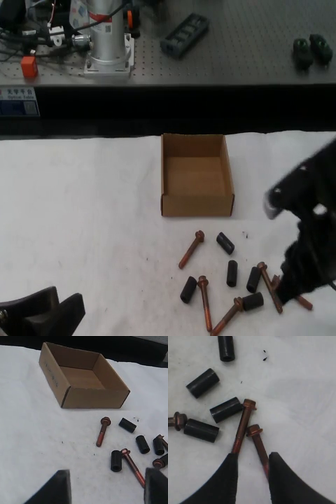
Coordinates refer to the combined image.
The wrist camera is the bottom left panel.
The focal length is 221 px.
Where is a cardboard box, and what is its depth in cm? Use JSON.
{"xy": [83, 376], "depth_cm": 53.2}
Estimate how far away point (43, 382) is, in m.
0.45
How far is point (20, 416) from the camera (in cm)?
35.3
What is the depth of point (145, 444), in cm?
41.3
